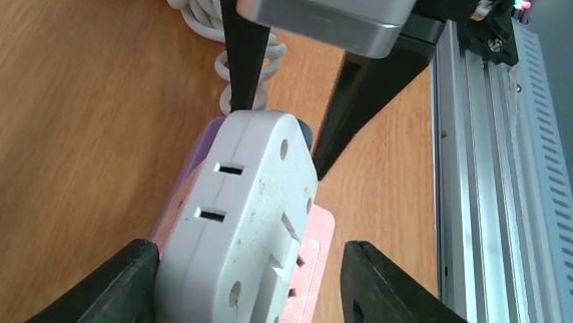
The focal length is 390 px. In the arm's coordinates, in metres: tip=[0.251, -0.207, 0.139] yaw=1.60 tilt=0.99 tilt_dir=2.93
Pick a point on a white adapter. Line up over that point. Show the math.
White adapter: pixel (238, 237)
Going straight down, the gripper lands at: (251, 262)
Error right in the image ≈ -0.004 m
Error up in the image ≈ 0.005 m
Image right, in the arm's axes = (cos(yaw), sin(yaw)) = (cos(1.60), sin(1.60)) = (-0.029, 1.000)
Image up, in the arm's axes = (-sin(yaw), cos(yaw)) = (-1.000, -0.029)
Move = error right × image right + error up × image up = -0.004 × (-0.029, 1.000) + 0.005 × (-1.000, -0.029) = (-0.005, -0.004) m
Target = tip + move = (0.251, -0.207) + (-0.005, -0.004) = (0.246, -0.211) m
Distance to move = √((-0.005)² + (-0.004)²) = 0.006 m
Lined up before moving (within 0.02 m)? 0.006 < 0.02, so yes
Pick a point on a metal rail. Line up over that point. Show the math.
Metal rail: pixel (478, 217)
Going straight down, the gripper lands at: (251, 262)
Error right in the image ≈ 0.242 m
Error up in the image ≈ 0.070 m
Image right, in the arm's axes = (cos(yaw), sin(yaw)) = (cos(1.60), sin(1.60)) = (-0.029, 1.000)
Image up, in the arm's axes = (-sin(yaw), cos(yaw)) = (-1.000, -0.029)
Move = error right × image right + error up × image up = 0.242 × (-0.029, 1.000) + 0.070 × (-1.000, -0.029) = (-0.077, 0.240) m
Target = tip + move = (0.251, -0.207) + (-0.077, 0.240) = (0.174, 0.033) m
Distance to move = √((-0.077)² + 0.240²) = 0.252 m
Lined up before moving (within 0.02 m)? 0.252 ≥ 0.02, so no
